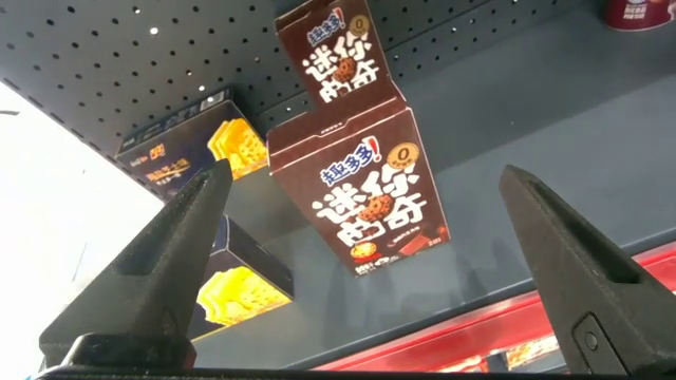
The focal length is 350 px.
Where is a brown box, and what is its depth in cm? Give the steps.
Pixel: (349, 159)
Edge pixels: (300, 207), (425, 155)
Span in pixels = √((425 - 300)² + (207 - 155)²) = 135 px
Physical span ≈ 8.7 cm
Depth = focal length · physical span / span in pixels = 350 · 8.7 / 135 = 22.6 cm
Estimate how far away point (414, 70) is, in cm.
44.7
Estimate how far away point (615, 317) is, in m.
0.07
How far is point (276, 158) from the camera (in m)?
0.21
